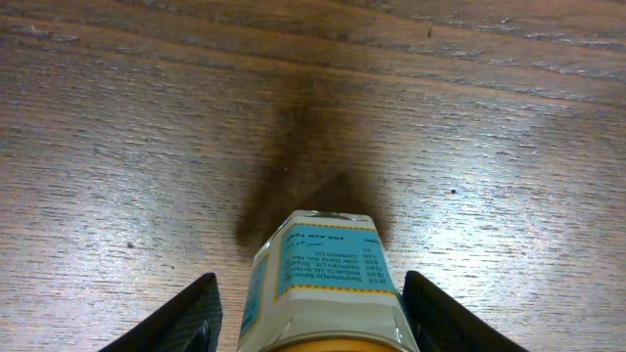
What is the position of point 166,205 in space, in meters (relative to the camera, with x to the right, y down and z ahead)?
(-0.044, 0.009, 0.094)

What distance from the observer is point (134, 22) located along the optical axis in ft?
0.235

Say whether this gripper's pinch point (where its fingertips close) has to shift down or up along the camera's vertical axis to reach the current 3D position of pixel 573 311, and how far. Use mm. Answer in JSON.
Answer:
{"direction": "down", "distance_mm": 18}

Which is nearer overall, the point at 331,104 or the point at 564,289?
the point at 331,104

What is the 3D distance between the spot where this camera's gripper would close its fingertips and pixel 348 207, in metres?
0.027

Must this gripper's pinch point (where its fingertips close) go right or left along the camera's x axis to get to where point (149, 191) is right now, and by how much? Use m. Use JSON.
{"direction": "left", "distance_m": 0.047}

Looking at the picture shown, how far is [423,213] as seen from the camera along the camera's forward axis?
0.319 ft

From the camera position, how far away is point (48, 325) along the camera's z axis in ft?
0.395

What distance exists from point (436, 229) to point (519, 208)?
0.026m

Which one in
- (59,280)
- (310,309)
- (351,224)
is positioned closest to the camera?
(310,309)

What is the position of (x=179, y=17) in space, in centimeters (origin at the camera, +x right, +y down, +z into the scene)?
(-3.0, -3.6, 7.0)

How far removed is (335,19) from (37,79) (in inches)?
2.90

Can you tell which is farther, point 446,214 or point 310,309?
point 446,214

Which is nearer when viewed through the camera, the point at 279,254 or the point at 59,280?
the point at 279,254

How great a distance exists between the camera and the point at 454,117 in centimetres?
8.2

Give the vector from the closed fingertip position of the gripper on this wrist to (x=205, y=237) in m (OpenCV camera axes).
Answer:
(-0.033, -0.015, 0.005)

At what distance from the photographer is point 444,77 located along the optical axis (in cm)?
7.8

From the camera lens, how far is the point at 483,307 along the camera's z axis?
119mm

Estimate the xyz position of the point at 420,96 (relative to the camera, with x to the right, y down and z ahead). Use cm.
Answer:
(2.7, -2.0, 8.0)

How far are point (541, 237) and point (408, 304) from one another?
0.168 ft

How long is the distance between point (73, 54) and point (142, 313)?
92 mm

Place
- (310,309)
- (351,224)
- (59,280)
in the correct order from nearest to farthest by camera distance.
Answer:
1. (310,309)
2. (351,224)
3. (59,280)

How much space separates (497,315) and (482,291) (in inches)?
0.64

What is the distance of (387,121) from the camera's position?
8.3 centimetres

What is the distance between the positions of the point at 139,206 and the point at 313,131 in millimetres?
57

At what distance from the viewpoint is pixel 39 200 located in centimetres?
9.3

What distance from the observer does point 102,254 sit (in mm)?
104
